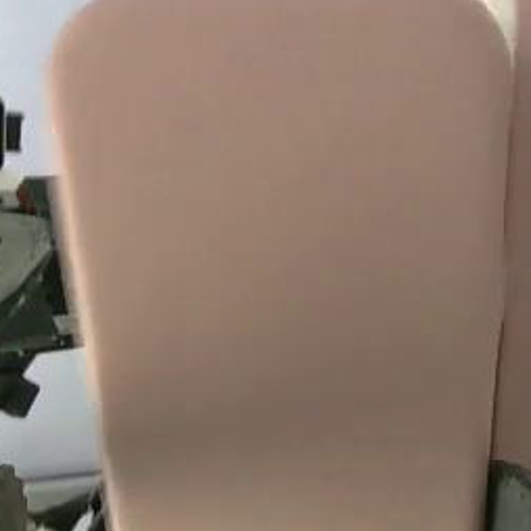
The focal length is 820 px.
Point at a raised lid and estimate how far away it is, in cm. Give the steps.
Pixel: (295, 348)
Edge pixels: (95, 390), (492, 390)
Apparent size = 492 - 95 = 397 px
Physical size: about 6.4 cm
Distance = focal length * physical size / apparent size = 820 * 6.4 / 397 = 13.2 cm
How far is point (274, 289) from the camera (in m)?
0.125
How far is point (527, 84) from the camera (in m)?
0.121
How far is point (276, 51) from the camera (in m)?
0.111
